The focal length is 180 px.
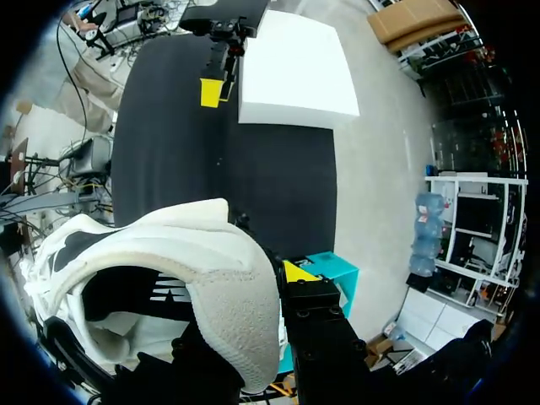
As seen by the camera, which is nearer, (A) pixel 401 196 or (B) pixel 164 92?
(B) pixel 164 92

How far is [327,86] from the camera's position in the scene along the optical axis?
0.372m

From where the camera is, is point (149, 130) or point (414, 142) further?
point (414, 142)

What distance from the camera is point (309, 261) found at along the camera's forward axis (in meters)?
0.497

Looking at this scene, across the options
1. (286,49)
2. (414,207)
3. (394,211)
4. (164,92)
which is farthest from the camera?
(414,207)

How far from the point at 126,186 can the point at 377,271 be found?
228.2 centimetres

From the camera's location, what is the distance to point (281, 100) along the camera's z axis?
1.131 ft

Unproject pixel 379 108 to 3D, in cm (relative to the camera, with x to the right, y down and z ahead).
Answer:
(121.6, -102.2, 155.9)

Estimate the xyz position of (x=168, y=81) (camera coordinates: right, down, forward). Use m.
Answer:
(-0.319, -0.364, 0.395)

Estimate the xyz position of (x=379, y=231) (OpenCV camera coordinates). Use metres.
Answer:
(1.148, 0.347, 1.636)

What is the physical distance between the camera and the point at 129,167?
39.1 centimetres

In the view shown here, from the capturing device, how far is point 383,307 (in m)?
1.837

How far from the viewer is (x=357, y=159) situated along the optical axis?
58.83 inches

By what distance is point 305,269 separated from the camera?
44.5 cm

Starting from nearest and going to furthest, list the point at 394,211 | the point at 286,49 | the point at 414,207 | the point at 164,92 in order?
the point at 286,49 → the point at 164,92 → the point at 394,211 → the point at 414,207

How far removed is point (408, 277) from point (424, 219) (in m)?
0.949

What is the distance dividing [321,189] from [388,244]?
176.3 centimetres

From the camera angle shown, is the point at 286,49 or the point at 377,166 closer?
the point at 286,49

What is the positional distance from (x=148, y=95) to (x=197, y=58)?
197 millimetres

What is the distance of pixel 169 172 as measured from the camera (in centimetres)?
42.5

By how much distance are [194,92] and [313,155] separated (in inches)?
16.19

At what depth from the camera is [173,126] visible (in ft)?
1.369

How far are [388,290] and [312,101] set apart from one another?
255.5cm
